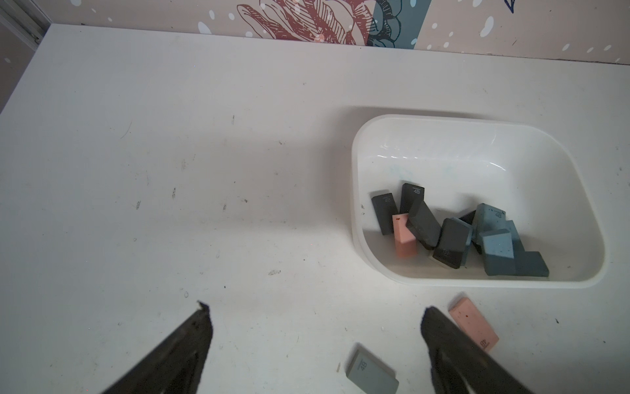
1. Camera view: the black eraser at (384, 203) left or right of the gripper?
Right
2. Relative to the TCP, is the pink eraser at (464, 312) off to the right? Return a boolean.
True
3. What is the depth value of the black eraser at (384, 203)?
About 10.4 in
